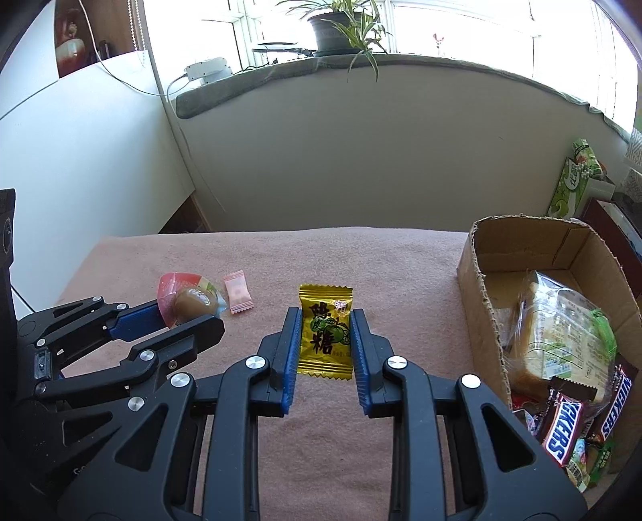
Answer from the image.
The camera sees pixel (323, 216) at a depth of seventy-two centimetres.
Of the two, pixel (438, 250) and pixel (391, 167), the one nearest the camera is pixel (438, 250).
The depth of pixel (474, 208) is sixty-two centimetres.
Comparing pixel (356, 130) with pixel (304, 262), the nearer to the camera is pixel (304, 262).
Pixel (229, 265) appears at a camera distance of twenty-six centimetres.
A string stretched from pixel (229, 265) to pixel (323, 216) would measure forty-nine centimetres.
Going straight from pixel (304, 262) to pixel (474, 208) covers sixty-one centimetres.
